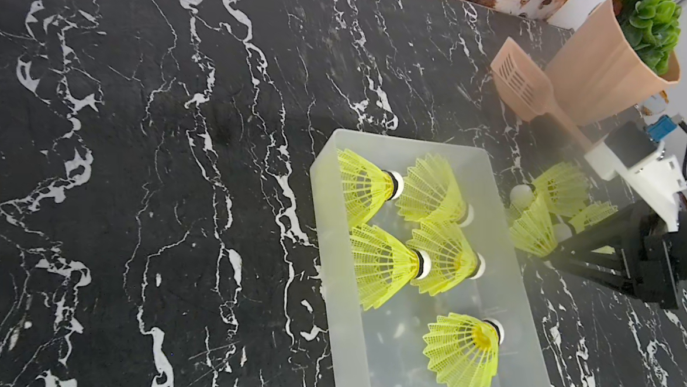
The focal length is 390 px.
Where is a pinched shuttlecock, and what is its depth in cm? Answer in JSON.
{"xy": [463, 340], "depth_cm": 33.1}
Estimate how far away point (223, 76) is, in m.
0.35
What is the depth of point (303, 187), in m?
0.35
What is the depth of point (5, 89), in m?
0.27
